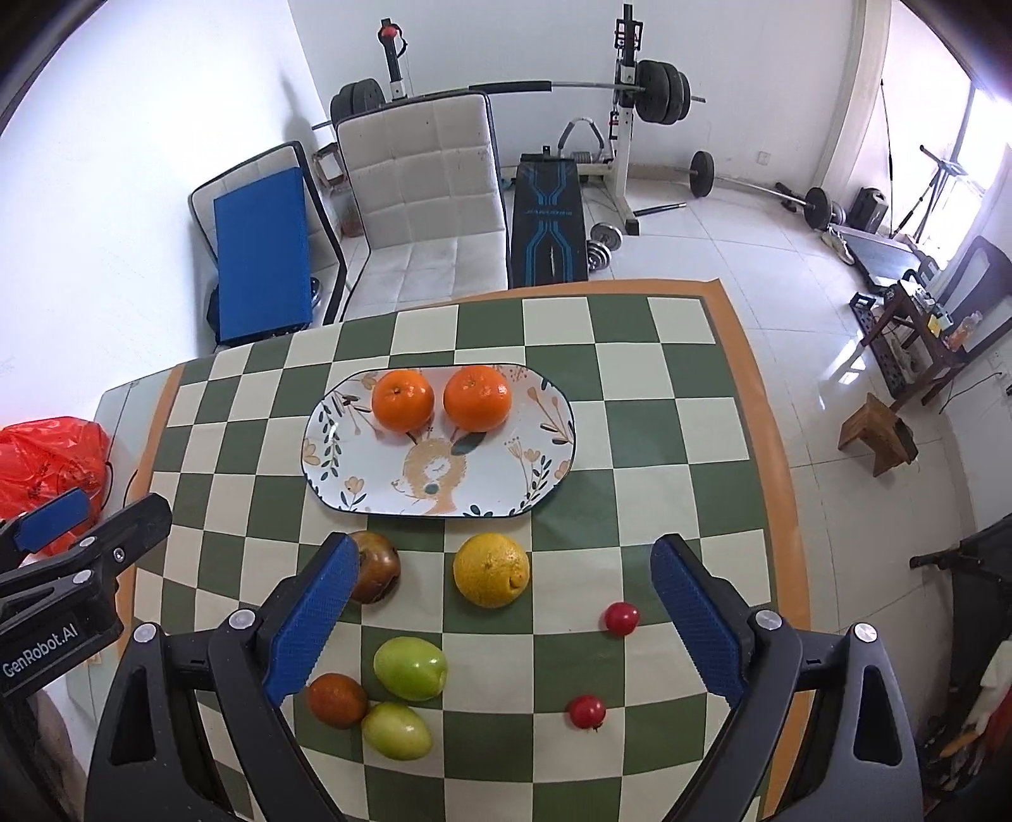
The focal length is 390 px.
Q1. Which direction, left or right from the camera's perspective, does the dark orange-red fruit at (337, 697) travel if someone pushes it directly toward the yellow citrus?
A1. right

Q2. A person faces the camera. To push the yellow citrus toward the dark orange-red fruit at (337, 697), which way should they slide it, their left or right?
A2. right

